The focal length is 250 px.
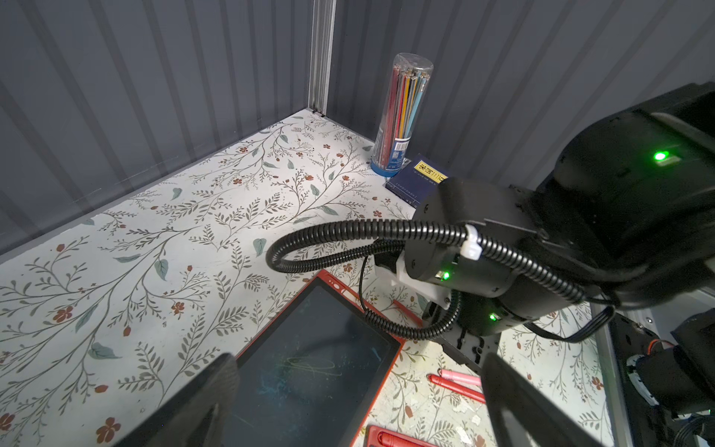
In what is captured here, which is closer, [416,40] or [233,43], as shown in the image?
[233,43]

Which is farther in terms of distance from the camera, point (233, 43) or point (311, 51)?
point (311, 51)

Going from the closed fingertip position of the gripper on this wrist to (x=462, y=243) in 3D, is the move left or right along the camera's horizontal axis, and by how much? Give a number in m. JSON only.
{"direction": "right", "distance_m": 0.053}

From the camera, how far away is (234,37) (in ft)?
1.44

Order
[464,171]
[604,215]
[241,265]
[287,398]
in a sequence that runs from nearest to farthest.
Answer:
[604,215] → [287,398] → [241,265] → [464,171]

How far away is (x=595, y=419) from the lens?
30.3cm

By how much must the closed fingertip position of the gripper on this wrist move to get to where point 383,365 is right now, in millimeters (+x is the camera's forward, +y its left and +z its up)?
(198, -31, -106)

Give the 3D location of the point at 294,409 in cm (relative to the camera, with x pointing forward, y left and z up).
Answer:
(25.0, 6.3, -17.5)

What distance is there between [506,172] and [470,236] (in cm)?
54.0

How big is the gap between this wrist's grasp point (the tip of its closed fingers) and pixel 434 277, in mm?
74

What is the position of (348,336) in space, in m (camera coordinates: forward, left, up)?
(0.306, 0.011, -0.130)

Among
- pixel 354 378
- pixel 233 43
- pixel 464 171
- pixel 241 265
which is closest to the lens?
pixel 354 378

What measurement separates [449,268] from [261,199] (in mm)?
360

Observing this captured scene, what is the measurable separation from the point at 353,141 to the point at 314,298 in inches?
15.56

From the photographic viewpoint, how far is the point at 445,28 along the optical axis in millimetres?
488

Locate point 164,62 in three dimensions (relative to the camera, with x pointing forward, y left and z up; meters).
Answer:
(0.367, 0.284, 0.220)

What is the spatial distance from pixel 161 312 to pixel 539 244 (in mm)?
364

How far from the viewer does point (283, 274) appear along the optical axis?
345 millimetres

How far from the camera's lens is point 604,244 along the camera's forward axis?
128 mm

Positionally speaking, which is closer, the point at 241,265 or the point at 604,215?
the point at 604,215

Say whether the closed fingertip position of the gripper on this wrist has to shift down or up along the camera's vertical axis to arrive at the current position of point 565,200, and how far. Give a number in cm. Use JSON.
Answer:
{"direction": "up", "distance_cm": 6.3}

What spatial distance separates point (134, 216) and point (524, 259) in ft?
1.52

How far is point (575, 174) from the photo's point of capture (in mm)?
144

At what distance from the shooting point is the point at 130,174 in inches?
15.64

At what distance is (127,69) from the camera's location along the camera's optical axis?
0.33m

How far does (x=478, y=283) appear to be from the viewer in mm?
151

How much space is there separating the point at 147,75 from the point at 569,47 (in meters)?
0.66
